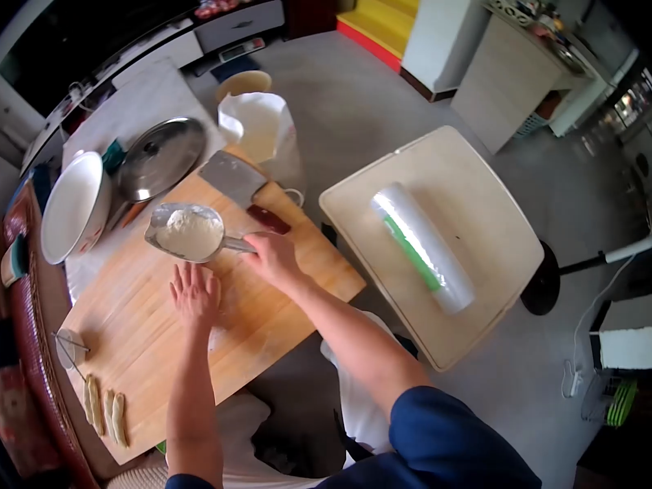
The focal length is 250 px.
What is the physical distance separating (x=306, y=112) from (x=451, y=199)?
2.978 feet

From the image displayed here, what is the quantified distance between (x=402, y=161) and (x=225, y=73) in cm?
143.2

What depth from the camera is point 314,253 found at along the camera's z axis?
502 mm

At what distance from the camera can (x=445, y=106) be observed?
116.1 centimetres

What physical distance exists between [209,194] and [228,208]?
0.07 metres

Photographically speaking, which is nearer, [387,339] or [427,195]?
[387,339]

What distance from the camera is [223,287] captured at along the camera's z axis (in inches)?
19.12

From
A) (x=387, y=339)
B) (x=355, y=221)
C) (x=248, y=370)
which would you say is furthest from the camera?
(x=355, y=221)

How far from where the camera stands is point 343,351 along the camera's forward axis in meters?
0.35

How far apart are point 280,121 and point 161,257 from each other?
467 millimetres

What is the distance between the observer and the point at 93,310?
1.513ft

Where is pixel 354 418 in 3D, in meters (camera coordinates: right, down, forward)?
(0.058, 0.321, 0.383)

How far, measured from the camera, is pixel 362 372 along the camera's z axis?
13.09 inches

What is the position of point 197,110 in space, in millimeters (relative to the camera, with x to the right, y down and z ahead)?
(-418, -451, 668)

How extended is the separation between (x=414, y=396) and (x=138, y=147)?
95.1 centimetres

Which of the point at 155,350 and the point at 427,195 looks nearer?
the point at 155,350

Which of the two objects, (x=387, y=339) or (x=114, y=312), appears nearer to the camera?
(x=387, y=339)

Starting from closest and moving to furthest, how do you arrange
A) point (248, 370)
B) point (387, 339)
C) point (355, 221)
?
point (387, 339) < point (248, 370) < point (355, 221)

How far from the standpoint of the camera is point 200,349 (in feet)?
1.25

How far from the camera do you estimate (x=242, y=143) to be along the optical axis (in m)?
0.61

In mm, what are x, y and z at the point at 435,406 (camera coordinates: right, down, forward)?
(123, 175, 214)

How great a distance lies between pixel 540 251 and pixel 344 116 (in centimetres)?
104.0

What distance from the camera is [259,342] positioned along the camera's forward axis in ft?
1.51
